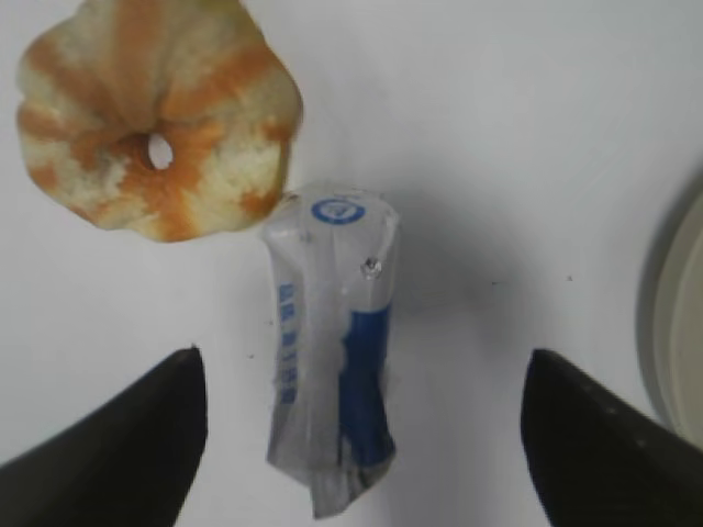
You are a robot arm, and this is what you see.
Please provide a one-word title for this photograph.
Tabletop

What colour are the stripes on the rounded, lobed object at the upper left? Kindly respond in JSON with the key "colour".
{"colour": "orange"}

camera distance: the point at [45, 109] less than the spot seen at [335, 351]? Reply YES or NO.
NO

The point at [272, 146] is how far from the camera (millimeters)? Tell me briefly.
198 mm or so.

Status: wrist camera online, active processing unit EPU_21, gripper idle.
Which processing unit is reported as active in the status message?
The active processing unit is EPU_21.

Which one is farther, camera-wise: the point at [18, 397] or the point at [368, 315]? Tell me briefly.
The farther one is the point at [18, 397].

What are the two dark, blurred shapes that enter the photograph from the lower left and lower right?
They appear to be the fingers of the gripper.

